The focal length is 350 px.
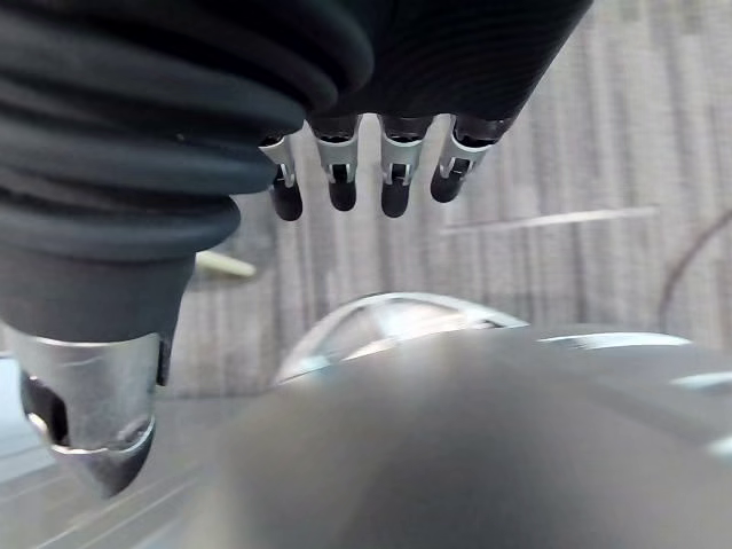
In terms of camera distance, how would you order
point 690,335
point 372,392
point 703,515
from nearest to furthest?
point 703,515
point 372,392
point 690,335

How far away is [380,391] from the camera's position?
168 mm

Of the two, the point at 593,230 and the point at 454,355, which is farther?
the point at 593,230

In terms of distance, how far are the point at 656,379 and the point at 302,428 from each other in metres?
0.168

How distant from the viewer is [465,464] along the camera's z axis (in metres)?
0.124

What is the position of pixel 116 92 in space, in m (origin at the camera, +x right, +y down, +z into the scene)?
(-0.032, -0.023, 0.044)

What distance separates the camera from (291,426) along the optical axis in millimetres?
154

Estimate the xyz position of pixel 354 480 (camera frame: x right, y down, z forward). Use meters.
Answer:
(-0.004, 0.074, 0.121)

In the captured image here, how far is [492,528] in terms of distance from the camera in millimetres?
102

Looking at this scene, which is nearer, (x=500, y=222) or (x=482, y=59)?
(x=482, y=59)

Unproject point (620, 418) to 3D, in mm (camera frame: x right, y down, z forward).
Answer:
(103, 59, 141)

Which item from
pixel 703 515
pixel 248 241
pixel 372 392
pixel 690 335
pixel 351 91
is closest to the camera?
pixel 351 91

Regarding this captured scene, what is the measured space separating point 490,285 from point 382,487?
1.609 ft

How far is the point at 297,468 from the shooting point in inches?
5.18

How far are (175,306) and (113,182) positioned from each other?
0.099ft

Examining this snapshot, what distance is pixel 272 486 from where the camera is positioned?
126 millimetres

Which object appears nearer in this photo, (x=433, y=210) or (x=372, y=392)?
(x=372, y=392)

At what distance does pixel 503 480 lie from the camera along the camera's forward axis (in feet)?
0.385

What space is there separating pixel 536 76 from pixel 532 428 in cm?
12.5

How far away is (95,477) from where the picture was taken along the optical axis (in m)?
0.081

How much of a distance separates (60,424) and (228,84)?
8.0 cm

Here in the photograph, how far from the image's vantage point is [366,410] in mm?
156

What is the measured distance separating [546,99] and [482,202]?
0.184 metres
